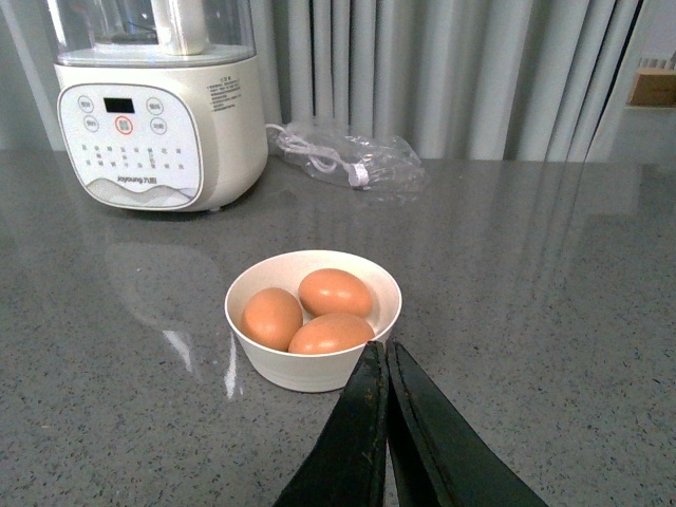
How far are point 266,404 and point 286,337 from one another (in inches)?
1.68

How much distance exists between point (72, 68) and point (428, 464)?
485 mm

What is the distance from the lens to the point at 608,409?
259 millimetres

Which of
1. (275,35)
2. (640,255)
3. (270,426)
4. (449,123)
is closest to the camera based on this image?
(270,426)

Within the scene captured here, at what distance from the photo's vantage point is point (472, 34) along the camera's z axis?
2.063 feet

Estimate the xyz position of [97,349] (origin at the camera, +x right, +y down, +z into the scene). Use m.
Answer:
(-0.176, 0.066, 0.305)

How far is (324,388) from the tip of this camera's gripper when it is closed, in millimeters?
174

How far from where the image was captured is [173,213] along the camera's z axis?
0.51m

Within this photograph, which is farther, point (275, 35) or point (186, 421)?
point (275, 35)

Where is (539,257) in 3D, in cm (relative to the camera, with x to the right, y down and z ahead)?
(20.1, -0.2, 42.1)

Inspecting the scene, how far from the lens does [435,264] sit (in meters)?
0.41

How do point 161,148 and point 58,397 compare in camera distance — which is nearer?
point 58,397

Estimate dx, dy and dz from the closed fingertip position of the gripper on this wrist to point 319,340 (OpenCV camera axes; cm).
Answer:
(-2.0, 2.7, 15.3)

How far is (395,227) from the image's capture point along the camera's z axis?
479 mm

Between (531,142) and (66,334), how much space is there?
0.69 metres

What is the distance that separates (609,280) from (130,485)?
408mm

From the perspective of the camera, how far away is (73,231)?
0.47 m

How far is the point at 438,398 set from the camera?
0.08 metres

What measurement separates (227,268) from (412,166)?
0.30 meters

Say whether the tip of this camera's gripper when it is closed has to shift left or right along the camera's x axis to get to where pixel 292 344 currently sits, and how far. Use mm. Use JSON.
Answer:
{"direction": "left", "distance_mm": 37}

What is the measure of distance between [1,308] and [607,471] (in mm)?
449

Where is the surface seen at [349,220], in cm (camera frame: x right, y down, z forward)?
(1.2, -4.5, 49.6)

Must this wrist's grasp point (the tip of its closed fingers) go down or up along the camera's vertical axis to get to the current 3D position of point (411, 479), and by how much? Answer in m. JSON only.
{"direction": "down", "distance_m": 0.017}

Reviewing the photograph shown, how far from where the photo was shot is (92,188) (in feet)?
1.51

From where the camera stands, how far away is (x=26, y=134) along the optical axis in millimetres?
741

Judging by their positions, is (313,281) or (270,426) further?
(313,281)

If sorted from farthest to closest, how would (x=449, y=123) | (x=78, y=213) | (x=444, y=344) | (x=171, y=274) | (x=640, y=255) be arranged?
1. (x=449, y=123)
2. (x=78, y=213)
3. (x=640, y=255)
4. (x=171, y=274)
5. (x=444, y=344)
